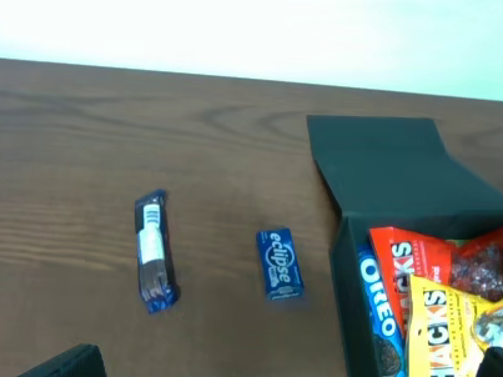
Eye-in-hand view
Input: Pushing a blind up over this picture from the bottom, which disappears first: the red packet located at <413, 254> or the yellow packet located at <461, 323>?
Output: the yellow packet
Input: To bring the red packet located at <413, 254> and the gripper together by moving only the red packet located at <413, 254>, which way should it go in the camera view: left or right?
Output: left
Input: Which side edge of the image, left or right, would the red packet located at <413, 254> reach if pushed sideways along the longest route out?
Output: left
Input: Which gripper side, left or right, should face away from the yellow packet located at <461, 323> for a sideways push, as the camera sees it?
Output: left
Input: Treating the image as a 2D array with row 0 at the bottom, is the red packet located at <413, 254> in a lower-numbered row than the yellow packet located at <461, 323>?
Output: no
